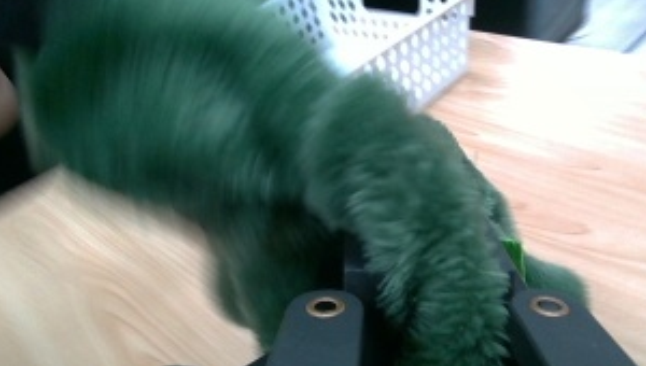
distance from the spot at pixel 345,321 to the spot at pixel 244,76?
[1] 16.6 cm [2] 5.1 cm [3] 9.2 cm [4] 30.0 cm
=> 2
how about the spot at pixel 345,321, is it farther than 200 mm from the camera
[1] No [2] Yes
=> 1
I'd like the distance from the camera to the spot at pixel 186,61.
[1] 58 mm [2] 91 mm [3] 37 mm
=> 2
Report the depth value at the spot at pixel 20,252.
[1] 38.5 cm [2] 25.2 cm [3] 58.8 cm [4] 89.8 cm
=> 1
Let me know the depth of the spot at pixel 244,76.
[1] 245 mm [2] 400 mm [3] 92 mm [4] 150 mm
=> 3
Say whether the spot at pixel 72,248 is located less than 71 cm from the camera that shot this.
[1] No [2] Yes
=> 2
